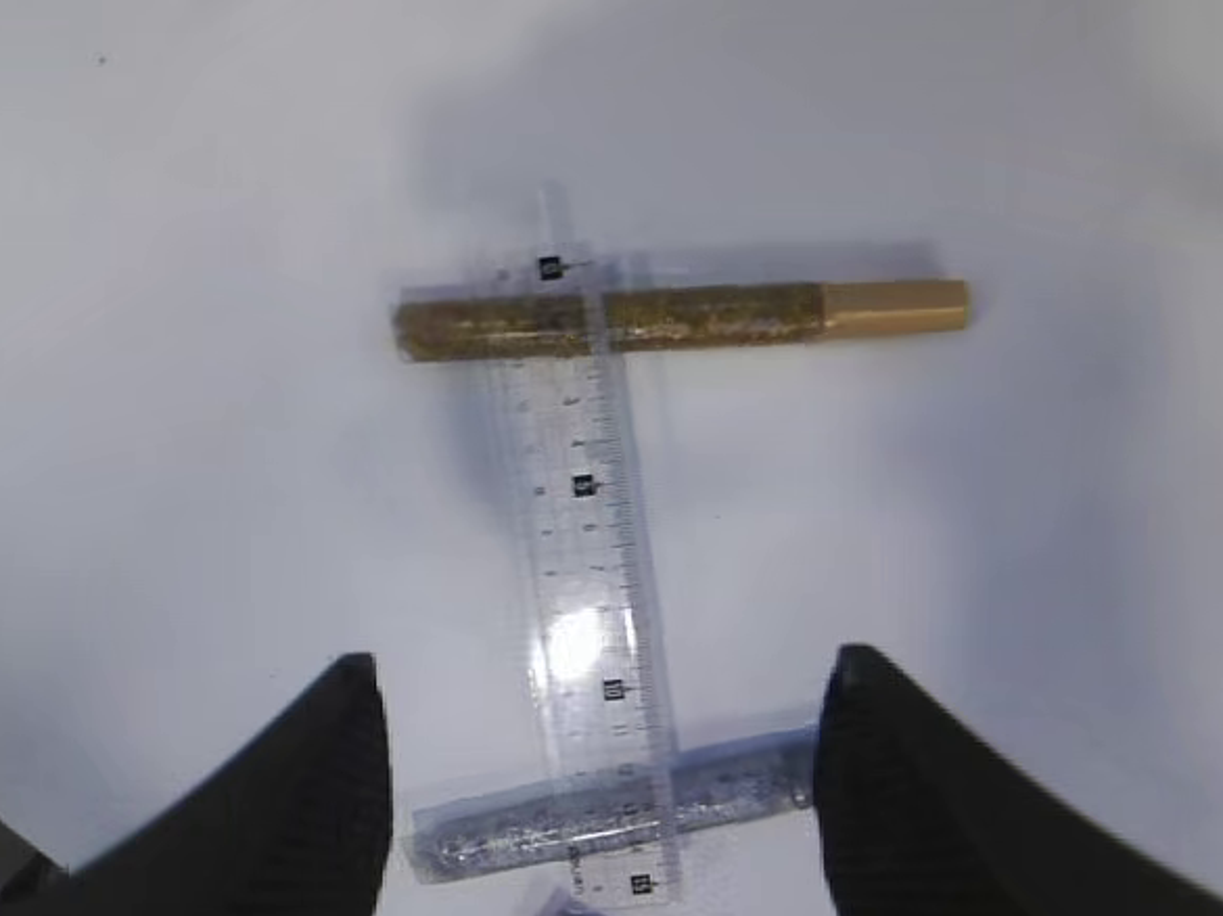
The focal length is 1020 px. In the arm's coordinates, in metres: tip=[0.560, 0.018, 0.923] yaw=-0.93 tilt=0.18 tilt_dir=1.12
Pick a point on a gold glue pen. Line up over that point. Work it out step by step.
Gold glue pen: pixel (678, 314)
Going straight down, the gripper lands at: (633, 422)
Error right in the picture ≈ 0.010 m
Error up in the picture ≈ 0.027 m
Picture right, in the arm's axes = (cos(yaw), sin(yaw)) = (cos(-0.93), sin(-0.93)) = (0.598, -0.802)
Picture up, in the arm's axes = (-sin(yaw), cos(yaw)) = (0.802, 0.598)
Move = error right × picture right + error up × picture up = 0.010 × (0.598, -0.802) + 0.027 × (0.802, 0.598) = (0.028, 0.008) m
Goal = tip + move = (0.560, 0.018) + (0.028, 0.008) = (0.588, 0.026) m
Length of the move = √(0.028² + 0.008²) = 0.029 m
Lined up before moving (within 0.02 m)? 0.029 ≥ 0.02, so no
